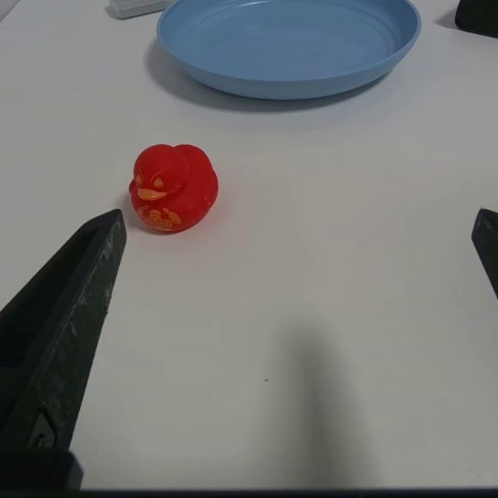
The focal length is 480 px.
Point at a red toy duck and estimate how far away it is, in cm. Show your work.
Pixel: (173, 188)
Edge pixels: (129, 188), (217, 188)
Apparent size = 217 - 129 = 88 px
Actual size ~ 4.4 cm
Depth = focal length * actual size / apparent size = 480 * 4.4 / 88 = 24.0 cm
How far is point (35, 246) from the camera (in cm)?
24.6
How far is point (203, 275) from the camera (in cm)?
22.8
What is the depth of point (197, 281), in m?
0.225
